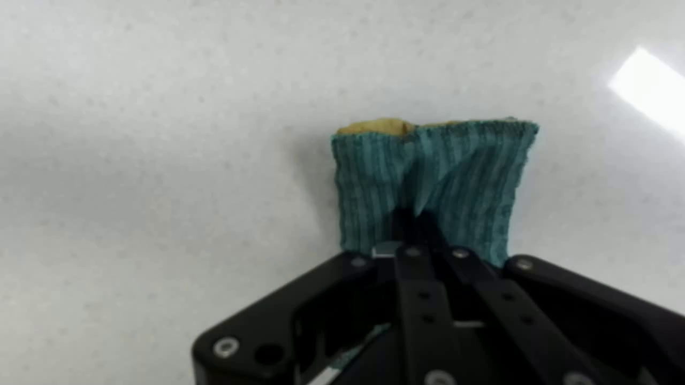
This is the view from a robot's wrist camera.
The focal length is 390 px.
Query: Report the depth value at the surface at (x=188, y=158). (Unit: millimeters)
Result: Roughly 182mm
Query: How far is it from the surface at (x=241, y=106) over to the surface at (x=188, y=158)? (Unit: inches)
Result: Roughly 1.4in
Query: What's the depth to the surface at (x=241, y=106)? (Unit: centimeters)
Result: Roughly 17.9cm
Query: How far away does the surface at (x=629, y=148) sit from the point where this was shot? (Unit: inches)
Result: Roughly 6.8in
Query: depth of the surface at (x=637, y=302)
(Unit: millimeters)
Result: Roughly 103mm
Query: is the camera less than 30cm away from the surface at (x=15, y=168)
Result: Yes
